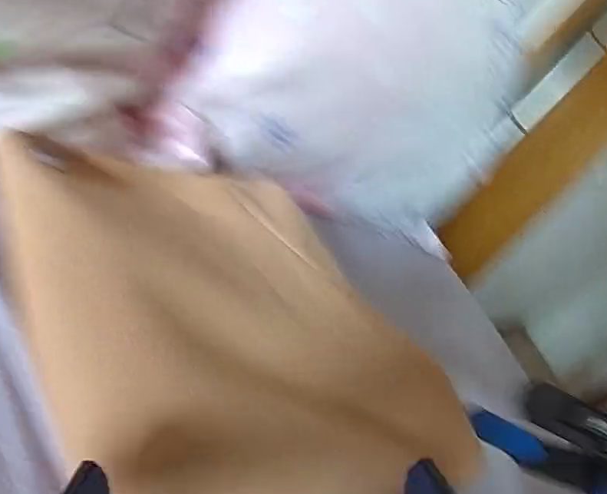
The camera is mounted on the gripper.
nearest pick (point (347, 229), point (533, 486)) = point (533, 486)
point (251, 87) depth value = 38 centimetres
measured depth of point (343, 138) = 47 centimetres
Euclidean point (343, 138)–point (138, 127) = 21 centimetres
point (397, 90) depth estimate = 46 centimetres
